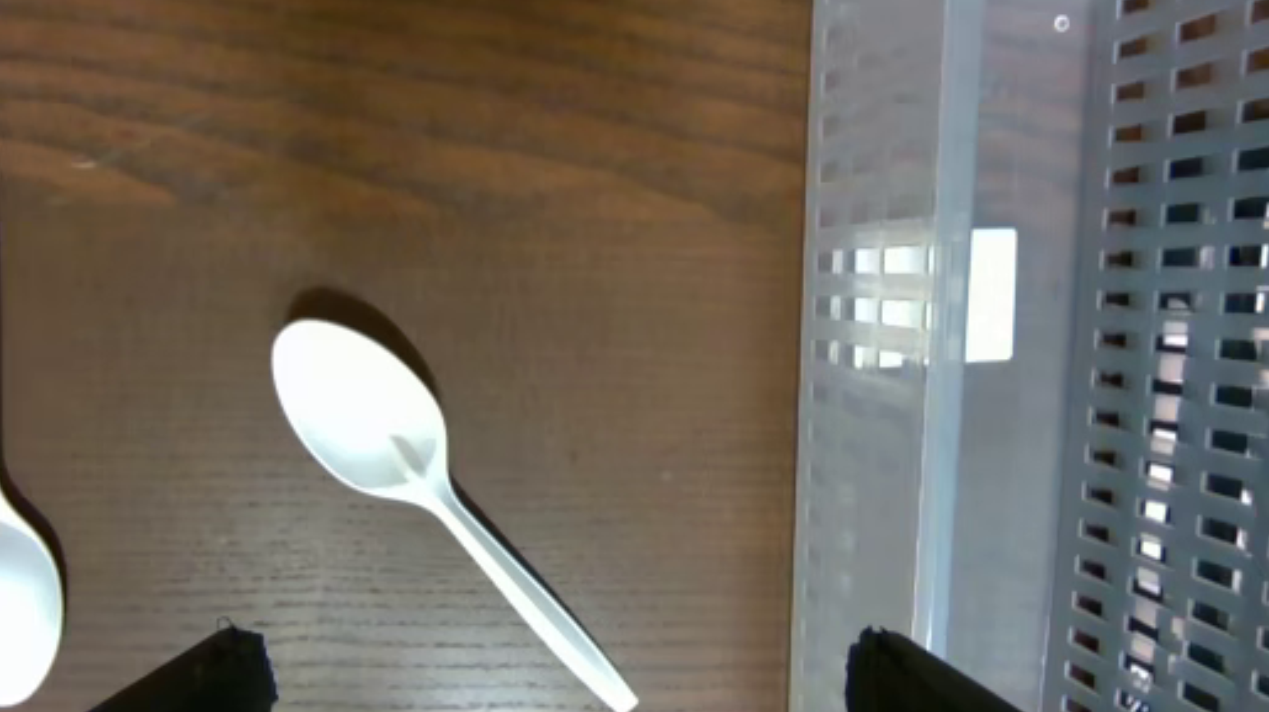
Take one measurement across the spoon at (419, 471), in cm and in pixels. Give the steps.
Real span ~ 15.1 cm
Edges: (280, 332), (608, 660)
Span in the image = sqrt((608 - 280)**2 + (660 - 332)**2) = 464 px
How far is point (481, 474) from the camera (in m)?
0.255
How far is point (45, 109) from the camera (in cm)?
21.8
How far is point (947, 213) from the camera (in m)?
0.184
